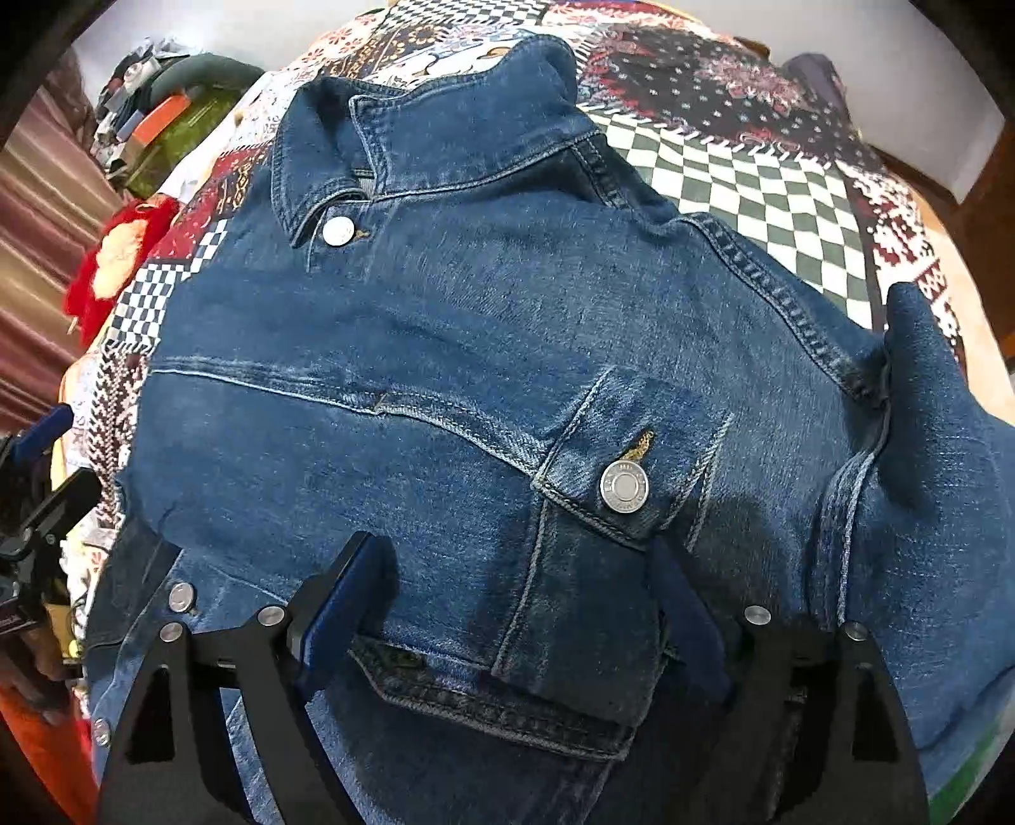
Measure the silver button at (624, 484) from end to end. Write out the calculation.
Physical size ~ 1.5 cm
Edges: (624, 459), (624, 513)
Size in the image = 513 - 459 = 54 px
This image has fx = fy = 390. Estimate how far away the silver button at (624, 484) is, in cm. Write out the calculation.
Depth = focal length * physical size / size in the image = 390 * 1.5 / 54 = 10.8 cm
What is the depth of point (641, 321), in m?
0.133
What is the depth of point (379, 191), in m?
0.163
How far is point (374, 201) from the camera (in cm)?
16.4
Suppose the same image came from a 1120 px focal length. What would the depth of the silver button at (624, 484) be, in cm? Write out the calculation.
Depth = focal length * physical size / size in the image = 1120 * 1.5 / 54 = 31.1 cm
